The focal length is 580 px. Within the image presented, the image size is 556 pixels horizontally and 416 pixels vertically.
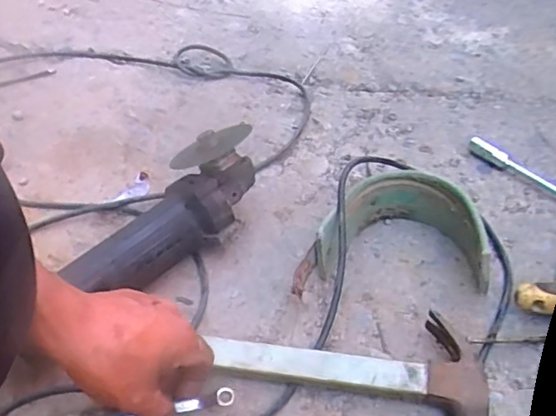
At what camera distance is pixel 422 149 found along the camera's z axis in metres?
0.723

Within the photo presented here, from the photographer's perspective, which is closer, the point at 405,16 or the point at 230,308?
the point at 230,308

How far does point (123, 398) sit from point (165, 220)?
19.2cm

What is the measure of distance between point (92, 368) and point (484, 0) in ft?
3.135

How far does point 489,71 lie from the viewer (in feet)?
2.794

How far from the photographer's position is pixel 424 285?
56.3 centimetres

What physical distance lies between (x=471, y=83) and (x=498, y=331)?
436 millimetres

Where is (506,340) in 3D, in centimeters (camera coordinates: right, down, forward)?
(20.5, 11.9, 51.7)

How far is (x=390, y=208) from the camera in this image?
2.032 ft

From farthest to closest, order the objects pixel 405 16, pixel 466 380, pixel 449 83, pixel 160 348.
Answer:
pixel 405 16, pixel 449 83, pixel 466 380, pixel 160 348

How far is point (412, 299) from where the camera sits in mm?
553

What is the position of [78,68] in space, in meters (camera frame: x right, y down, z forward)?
(-0.314, -0.220, 0.910)

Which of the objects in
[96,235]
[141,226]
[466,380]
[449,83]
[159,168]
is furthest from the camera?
[449,83]

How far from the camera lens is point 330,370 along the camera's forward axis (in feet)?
1.547

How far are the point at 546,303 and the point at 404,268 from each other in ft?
0.435

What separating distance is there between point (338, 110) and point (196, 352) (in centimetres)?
45.5

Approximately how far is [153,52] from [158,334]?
0.619 m

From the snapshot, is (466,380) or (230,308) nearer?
(466,380)

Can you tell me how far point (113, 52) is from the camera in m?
0.925

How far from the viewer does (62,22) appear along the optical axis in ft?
3.407

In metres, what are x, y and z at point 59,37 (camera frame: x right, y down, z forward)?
(-0.380, -0.297, 1.003)

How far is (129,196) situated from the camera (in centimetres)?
65.1

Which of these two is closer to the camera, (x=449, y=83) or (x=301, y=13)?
(x=449, y=83)
